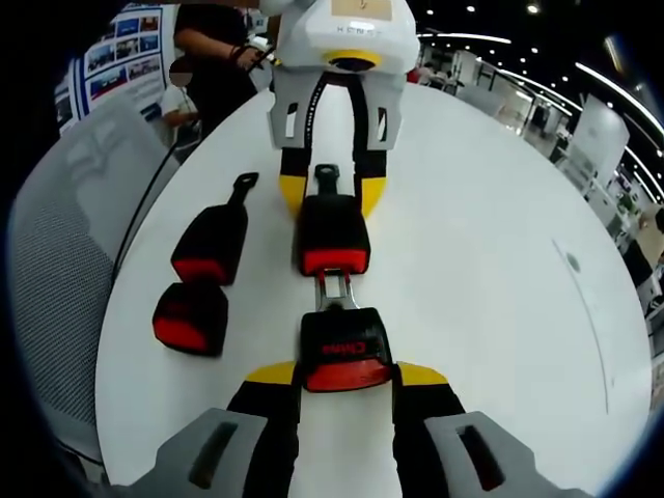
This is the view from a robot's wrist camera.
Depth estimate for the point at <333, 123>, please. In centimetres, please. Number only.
37.0
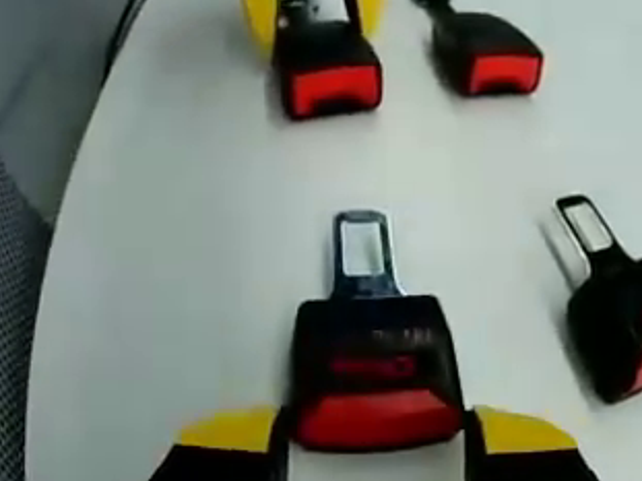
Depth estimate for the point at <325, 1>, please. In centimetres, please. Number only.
33.3
